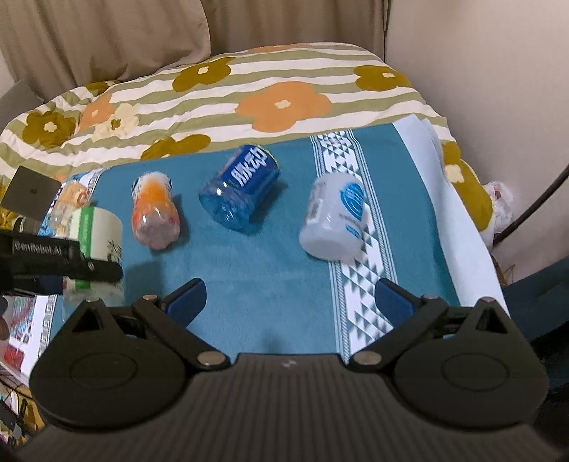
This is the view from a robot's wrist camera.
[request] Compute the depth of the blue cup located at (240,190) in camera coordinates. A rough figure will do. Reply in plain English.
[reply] The blue cup located at (240,190) lies at roughly 0.27 meters from the camera.
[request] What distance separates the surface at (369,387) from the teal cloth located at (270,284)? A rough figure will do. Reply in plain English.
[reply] The vector from the surface at (369,387) to the teal cloth located at (270,284) has a length of 0.23 meters.
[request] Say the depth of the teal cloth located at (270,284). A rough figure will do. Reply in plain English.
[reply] The estimated depth of the teal cloth located at (270,284) from the camera is 0.27 meters.
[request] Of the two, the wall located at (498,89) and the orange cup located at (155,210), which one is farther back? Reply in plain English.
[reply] Between the wall located at (498,89) and the orange cup located at (155,210), the one lying at greater depth is the wall.
